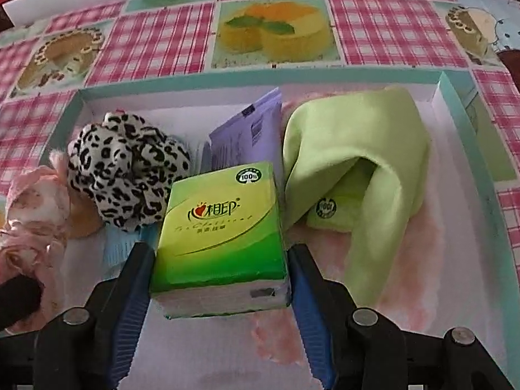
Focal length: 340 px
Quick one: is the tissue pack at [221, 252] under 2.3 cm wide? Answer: no
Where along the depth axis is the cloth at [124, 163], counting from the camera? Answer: Somewhere near 17.7 cm.
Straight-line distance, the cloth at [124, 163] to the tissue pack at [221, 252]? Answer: It's about 8.6 cm.
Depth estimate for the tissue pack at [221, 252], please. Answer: The tissue pack at [221, 252] sits about 11.3 cm away.
